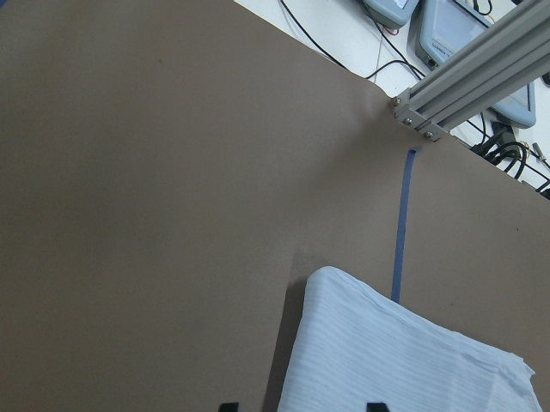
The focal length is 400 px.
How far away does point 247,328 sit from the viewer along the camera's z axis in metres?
0.301

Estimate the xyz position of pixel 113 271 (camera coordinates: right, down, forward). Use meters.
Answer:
(-0.109, 0.043, 0.270)

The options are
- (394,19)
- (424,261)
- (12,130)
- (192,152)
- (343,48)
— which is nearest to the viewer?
(12,130)

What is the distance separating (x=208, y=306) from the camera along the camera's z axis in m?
0.292

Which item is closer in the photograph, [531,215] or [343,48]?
[531,215]

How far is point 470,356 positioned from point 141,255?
324mm

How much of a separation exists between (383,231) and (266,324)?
16.0 cm

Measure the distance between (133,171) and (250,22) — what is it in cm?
21.2

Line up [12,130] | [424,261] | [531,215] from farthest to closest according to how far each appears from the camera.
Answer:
[531,215] → [424,261] → [12,130]

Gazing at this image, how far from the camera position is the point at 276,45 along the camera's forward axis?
0.416 meters

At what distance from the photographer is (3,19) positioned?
11.55 inches

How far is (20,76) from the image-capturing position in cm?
28.5

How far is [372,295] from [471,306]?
143 mm

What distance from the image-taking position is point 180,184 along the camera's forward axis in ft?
1.033

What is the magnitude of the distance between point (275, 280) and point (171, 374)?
0.346 ft

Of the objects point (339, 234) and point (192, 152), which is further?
point (339, 234)

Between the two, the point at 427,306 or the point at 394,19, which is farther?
the point at 394,19

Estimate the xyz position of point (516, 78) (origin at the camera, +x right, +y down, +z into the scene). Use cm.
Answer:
(22.9, -12.4, 37.9)

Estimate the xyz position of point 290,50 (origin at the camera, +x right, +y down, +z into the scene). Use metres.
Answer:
(0.016, -0.168, 0.424)

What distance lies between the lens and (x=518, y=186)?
21.31 inches

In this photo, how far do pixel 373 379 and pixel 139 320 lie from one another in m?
0.200

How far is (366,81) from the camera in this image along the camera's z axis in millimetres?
462

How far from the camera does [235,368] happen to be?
11.27 inches
